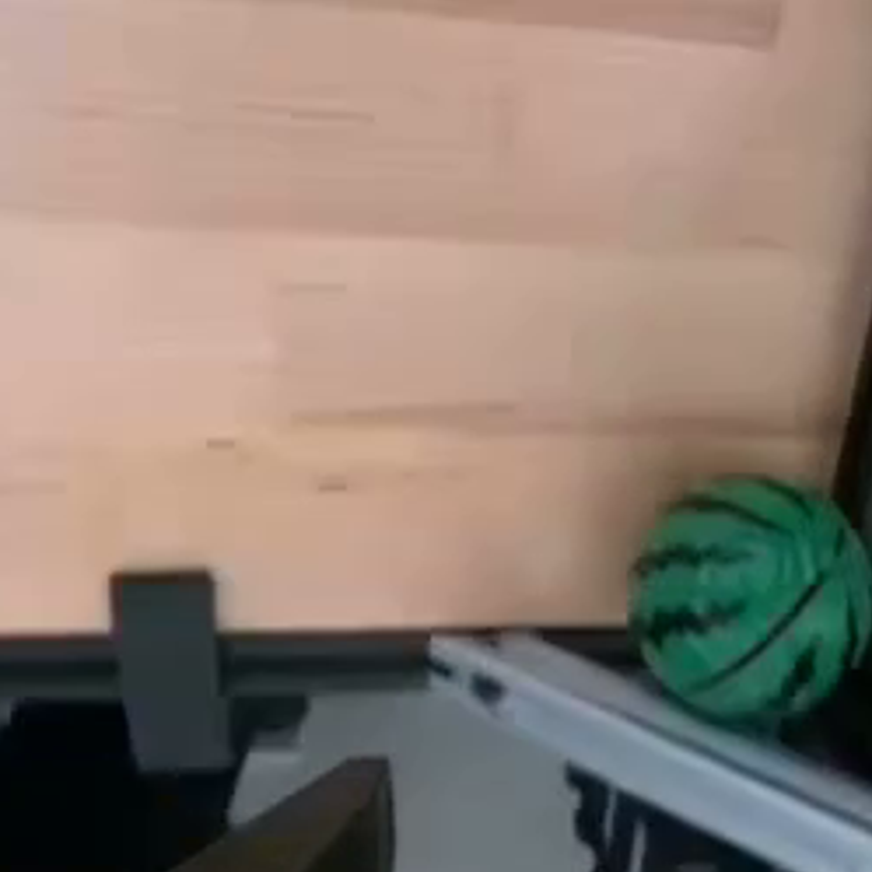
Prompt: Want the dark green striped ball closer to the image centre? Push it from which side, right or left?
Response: Right

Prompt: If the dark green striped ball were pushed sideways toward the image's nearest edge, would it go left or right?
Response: Right

